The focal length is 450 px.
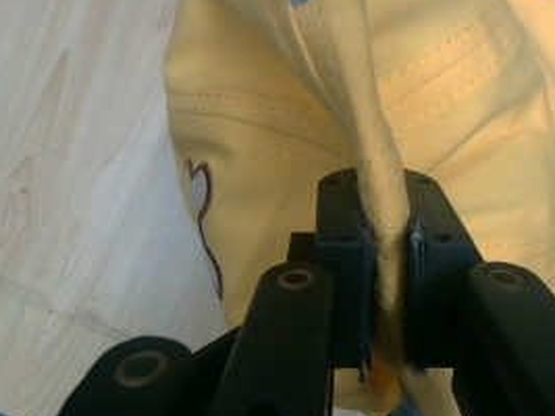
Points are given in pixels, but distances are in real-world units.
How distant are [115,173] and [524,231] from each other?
0.803ft

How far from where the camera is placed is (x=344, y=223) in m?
0.086

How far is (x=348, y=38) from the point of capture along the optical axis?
0.084 metres

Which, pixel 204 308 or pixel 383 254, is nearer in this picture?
pixel 383 254

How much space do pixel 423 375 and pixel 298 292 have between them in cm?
3.4

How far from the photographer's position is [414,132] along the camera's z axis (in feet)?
0.413

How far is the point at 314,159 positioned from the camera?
0.138 meters

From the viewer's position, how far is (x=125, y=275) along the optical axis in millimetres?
301

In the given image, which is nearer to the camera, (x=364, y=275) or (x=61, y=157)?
(x=364, y=275)

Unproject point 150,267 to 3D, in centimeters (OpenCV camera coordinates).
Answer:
(-7.8, 3.7, 29.7)

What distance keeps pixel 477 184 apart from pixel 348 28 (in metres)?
0.071

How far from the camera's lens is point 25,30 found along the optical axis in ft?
0.998

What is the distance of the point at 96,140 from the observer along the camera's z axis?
0.981 feet

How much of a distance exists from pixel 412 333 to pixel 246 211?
77 millimetres

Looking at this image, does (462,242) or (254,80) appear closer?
(462,242)

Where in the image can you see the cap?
[504, 121]

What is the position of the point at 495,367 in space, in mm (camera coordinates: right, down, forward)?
(30, 22, 59)

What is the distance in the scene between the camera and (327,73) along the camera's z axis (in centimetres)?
8.8
